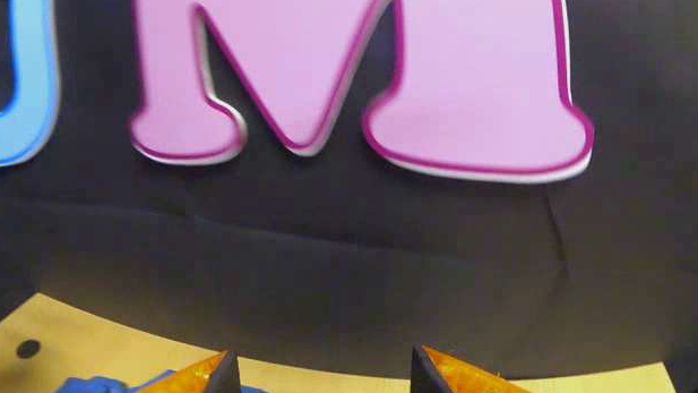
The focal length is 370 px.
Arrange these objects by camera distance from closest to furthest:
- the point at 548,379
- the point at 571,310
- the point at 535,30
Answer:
the point at 535,30
the point at 571,310
the point at 548,379

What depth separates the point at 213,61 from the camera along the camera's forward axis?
0.878 feet

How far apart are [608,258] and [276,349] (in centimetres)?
41.3

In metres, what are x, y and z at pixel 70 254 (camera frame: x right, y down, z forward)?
(-0.419, 0.094, 0.422)

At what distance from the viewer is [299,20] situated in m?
0.241

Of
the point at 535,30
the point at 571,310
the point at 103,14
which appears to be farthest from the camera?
the point at 571,310

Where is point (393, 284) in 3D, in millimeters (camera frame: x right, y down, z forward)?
(44, 97, 340)

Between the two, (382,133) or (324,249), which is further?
(324,249)

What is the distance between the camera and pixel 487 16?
0.213 m

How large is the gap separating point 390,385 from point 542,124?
382 mm

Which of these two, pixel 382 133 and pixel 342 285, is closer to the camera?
pixel 382 133

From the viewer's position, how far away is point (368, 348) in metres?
0.398

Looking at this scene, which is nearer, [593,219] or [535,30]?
[535,30]

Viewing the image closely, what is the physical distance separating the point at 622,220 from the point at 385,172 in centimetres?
22.6

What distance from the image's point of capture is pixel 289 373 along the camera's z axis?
0.426 metres

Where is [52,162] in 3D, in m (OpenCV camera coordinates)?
(-0.373, -0.056, 0.344)

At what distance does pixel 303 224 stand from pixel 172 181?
14.3 cm

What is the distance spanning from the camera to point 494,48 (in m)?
0.222

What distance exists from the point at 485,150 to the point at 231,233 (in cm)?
25.2

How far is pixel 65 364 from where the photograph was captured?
385 mm

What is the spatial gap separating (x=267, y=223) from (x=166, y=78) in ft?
0.593

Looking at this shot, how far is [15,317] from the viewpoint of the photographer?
46.4 cm

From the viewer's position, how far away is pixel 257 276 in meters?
0.369
